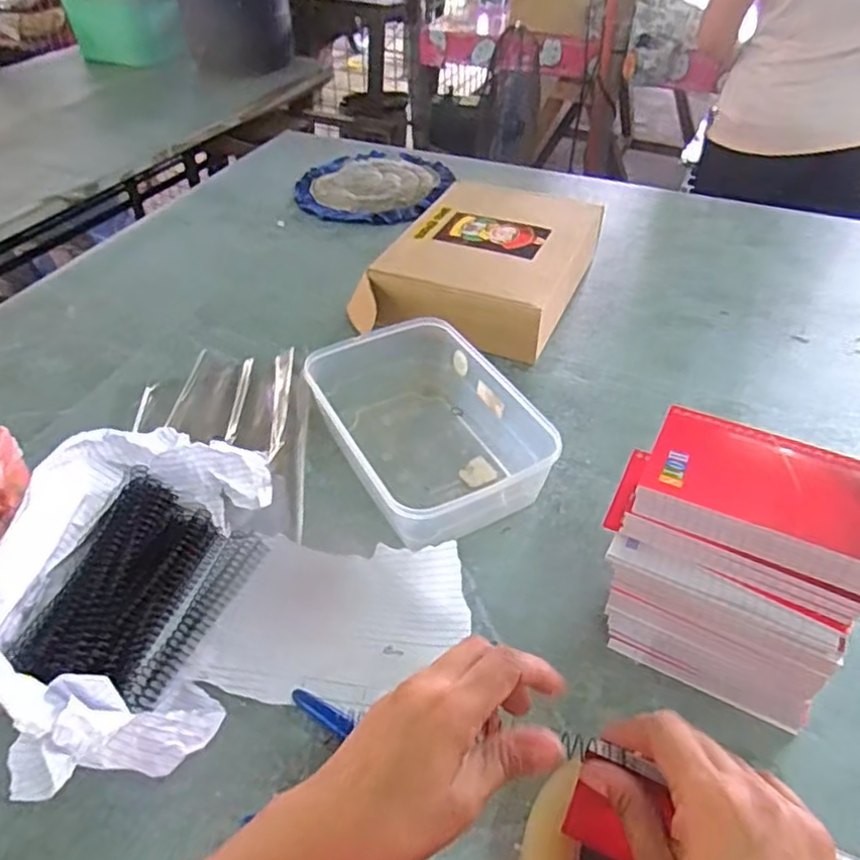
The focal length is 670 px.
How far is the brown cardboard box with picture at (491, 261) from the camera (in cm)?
82.2
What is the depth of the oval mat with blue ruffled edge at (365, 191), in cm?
108.7
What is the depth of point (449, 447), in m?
0.587
